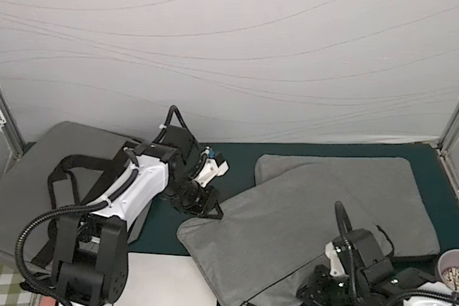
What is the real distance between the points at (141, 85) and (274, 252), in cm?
51.9
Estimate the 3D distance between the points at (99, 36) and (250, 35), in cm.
33.9
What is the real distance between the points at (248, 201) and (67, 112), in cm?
53.0
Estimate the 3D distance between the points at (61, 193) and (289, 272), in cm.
55.6
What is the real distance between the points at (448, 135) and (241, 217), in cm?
65.6
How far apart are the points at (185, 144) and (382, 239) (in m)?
0.47
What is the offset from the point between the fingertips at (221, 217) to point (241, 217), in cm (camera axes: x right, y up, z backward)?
4.4, 0.0, 0.3
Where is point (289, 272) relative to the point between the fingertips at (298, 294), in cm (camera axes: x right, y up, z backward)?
-1.5, 4.1, -1.1
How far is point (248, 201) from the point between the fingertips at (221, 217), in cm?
7.4
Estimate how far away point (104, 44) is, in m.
1.03
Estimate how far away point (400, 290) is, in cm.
63.1
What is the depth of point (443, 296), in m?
0.59
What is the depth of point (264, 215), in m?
1.01
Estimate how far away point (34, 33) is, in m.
1.00
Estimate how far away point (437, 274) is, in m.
0.93
